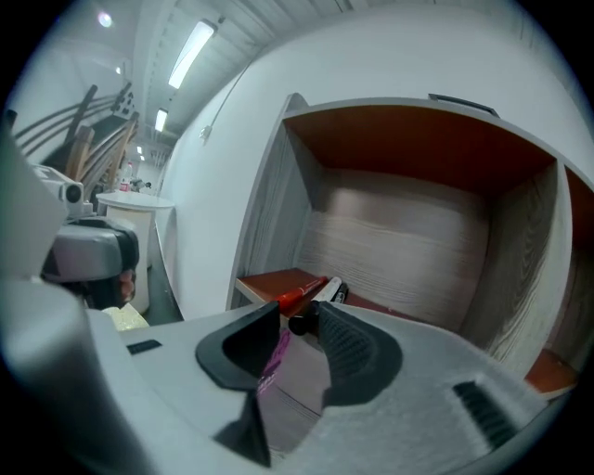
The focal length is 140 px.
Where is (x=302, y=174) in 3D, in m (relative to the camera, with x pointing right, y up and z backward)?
(0.005, 0.092, -0.205)

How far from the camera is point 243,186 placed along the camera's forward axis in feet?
1.364

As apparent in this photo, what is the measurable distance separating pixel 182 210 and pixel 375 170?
116.5 cm

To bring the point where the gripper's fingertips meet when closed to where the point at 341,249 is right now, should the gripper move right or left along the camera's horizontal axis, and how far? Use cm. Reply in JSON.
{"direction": "right", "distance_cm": 7.7}

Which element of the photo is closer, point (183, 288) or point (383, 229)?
point (383, 229)

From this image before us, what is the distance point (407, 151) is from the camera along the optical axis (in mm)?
127

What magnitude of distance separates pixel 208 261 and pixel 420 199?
662 mm

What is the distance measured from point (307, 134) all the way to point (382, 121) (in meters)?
0.096

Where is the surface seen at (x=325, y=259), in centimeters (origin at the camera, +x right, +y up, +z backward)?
(4.6, -4.3, -23.8)

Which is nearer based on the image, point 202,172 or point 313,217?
point 313,217

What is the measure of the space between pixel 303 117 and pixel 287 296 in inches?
7.81

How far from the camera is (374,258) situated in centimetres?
19.7

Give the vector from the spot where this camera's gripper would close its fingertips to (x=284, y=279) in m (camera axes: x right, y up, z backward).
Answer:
(-0.013, -0.011, -0.085)

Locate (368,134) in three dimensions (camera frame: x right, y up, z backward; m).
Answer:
(0.079, 0.114, -0.130)

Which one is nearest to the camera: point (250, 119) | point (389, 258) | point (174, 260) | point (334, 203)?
point (389, 258)

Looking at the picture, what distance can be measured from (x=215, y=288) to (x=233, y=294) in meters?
0.396

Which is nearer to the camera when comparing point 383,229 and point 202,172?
point 383,229

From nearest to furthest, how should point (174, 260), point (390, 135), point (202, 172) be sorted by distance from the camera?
point (390, 135) → point (202, 172) → point (174, 260)

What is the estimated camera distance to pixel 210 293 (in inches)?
18.92

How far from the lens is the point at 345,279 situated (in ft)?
0.709

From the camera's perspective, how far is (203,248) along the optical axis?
542 millimetres

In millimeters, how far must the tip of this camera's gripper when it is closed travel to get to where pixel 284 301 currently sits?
26

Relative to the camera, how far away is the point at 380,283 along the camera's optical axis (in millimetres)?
187

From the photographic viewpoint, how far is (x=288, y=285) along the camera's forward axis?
0.578ft

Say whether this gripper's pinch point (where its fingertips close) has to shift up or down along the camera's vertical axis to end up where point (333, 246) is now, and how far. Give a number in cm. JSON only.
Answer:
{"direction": "up", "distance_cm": 3.3}

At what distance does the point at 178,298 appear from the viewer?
0.789 metres

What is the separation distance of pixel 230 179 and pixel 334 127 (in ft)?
1.484
